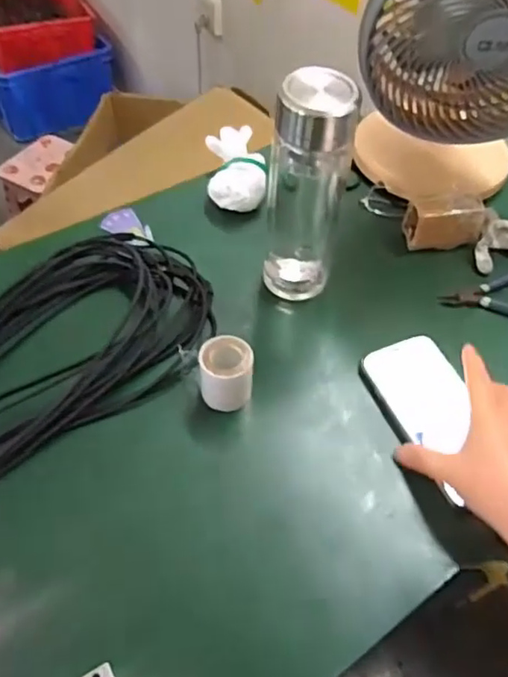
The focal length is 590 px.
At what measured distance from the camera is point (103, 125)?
5.291 feet

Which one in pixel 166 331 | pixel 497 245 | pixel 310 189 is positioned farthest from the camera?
pixel 497 245

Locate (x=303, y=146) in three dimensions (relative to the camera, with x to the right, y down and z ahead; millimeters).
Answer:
(40, -152, 473)

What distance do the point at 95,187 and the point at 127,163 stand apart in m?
0.098

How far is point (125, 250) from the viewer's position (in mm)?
588

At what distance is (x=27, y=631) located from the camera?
39.9 centimetres

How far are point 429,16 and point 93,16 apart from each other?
1.624 meters

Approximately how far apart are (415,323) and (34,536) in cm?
44.7

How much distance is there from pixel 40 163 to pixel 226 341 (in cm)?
131.7

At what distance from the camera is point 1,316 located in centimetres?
54.6

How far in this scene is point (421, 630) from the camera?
113.4cm

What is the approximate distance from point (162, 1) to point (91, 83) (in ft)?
1.273

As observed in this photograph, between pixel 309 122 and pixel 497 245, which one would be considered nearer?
pixel 309 122

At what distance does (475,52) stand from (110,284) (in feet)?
1.301

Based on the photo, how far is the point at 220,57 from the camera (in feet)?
4.968

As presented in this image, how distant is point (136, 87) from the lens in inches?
73.01

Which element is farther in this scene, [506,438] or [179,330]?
[179,330]

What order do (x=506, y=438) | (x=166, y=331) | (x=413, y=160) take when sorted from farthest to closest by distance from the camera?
(x=413, y=160) → (x=166, y=331) → (x=506, y=438)

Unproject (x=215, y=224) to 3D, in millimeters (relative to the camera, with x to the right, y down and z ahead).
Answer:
(-42, -125, 653)

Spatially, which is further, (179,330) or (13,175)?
(13,175)

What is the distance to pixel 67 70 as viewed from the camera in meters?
1.857

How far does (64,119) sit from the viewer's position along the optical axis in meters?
1.935

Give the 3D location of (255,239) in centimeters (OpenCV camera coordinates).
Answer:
(0.2, -10.5, 63.4)
